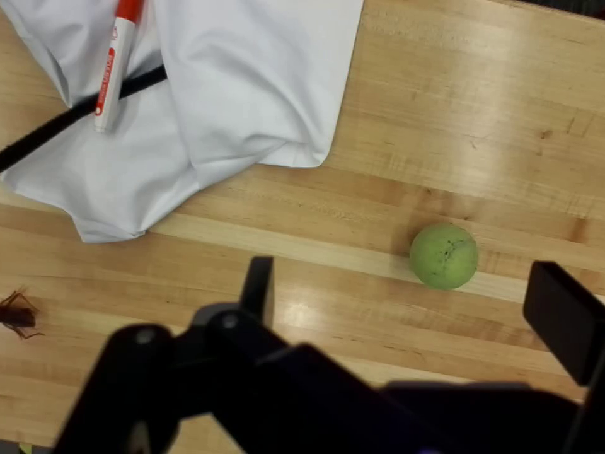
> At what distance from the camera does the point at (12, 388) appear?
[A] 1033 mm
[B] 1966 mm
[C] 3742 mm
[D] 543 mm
D
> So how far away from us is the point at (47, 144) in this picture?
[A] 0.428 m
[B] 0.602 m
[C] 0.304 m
A
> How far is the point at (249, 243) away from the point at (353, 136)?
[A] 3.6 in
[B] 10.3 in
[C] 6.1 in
C
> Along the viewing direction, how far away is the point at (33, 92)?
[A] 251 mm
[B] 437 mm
B
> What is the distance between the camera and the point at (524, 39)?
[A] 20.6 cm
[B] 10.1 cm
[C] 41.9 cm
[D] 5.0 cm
C
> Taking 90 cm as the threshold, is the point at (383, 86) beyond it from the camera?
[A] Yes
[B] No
B
